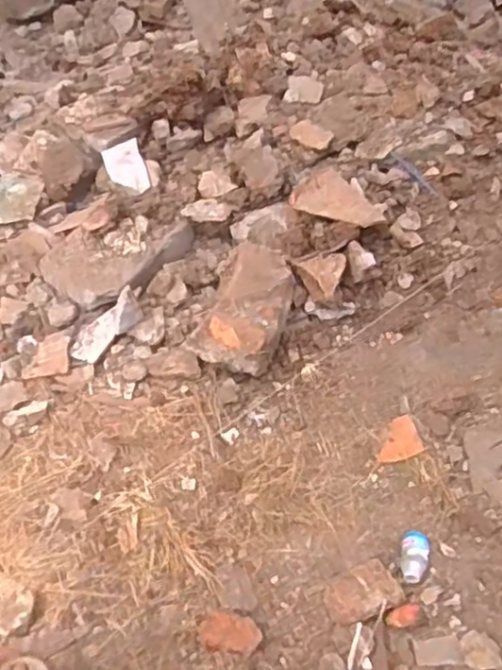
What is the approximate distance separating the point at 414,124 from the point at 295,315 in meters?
0.525

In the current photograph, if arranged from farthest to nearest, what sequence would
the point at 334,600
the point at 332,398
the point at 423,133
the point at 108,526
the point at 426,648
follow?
the point at 423,133 → the point at 332,398 → the point at 108,526 → the point at 334,600 → the point at 426,648

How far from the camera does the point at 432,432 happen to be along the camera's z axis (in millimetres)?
1274

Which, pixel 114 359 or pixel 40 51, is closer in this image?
pixel 114 359

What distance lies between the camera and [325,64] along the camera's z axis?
1697mm

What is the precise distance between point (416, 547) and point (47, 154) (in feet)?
4.078

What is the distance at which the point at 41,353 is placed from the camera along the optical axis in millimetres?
1389

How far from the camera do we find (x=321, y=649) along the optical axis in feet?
3.257

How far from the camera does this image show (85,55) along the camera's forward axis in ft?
6.368

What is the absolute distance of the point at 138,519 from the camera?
3.823 feet

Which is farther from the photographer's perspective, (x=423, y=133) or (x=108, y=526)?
(x=423, y=133)

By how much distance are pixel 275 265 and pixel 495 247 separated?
50.3cm

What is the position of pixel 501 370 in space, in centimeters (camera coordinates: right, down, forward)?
(49.6, 7.1, 135.4)

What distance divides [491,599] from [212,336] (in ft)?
2.087

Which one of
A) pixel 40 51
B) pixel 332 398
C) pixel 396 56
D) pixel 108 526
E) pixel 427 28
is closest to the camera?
pixel 108 526

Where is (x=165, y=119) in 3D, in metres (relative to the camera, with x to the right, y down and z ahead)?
(-0.198, -0.502, 1.613)

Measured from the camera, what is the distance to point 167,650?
1.035 m

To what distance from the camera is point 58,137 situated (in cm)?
171.4

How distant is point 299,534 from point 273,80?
3.506 ft

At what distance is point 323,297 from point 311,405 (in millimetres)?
215

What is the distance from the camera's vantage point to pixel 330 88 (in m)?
1.630

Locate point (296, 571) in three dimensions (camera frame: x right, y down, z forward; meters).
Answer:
(0.073, 0.374, 1.104)

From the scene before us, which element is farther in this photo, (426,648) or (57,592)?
(57,592)
